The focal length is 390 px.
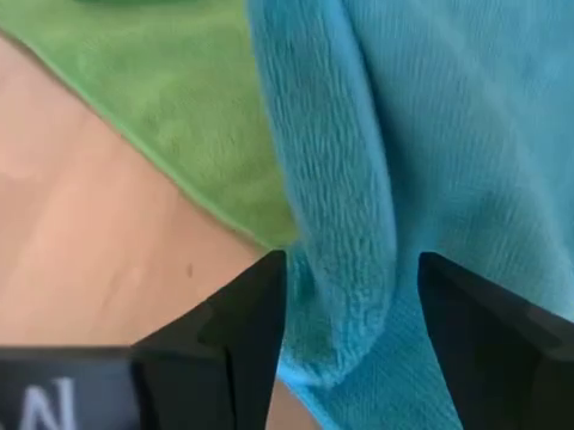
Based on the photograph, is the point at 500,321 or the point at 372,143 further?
the point at 372,143

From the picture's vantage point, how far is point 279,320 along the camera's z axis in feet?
0.321

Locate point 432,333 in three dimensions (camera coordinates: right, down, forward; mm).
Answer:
(37, 30, 96)

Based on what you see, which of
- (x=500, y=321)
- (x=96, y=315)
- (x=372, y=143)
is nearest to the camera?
(x=500, y=321)

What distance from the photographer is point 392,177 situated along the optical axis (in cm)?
12.0

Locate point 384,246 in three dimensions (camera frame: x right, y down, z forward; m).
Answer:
(0.027, 0.009, 0.108)

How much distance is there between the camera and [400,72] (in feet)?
0.363

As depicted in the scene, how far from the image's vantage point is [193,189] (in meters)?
0.154

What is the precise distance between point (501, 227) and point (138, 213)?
0.126m

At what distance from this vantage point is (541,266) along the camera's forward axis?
11.4 cm

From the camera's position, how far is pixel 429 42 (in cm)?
10.9

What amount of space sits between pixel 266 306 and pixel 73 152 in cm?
12.1

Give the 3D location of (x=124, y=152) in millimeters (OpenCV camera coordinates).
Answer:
(-65, -25, 162)

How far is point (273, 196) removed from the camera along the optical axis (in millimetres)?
153

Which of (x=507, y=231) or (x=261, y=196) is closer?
(x=507, y=231)

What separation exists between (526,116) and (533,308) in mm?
92

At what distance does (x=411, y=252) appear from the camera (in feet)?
0.395

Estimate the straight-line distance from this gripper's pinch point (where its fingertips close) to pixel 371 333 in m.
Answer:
0.018

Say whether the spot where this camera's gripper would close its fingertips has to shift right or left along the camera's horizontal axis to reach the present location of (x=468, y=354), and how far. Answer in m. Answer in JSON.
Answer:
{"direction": "right", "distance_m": 0.019}

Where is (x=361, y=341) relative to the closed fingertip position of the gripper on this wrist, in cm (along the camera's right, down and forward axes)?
(0.4, 1.8, 0.5)

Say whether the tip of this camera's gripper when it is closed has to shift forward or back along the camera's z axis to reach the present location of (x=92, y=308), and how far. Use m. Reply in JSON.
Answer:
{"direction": "forward", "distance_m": 0.024}

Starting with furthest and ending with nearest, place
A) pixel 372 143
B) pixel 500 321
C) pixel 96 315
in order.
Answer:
pixel 96 315, pixel 372 143, pixel 500 321

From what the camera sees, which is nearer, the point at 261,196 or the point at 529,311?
the point at 529,311

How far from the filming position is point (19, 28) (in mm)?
194

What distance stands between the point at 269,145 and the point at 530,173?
0.097m

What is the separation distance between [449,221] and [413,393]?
0.177 ft

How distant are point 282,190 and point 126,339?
7.5 cm
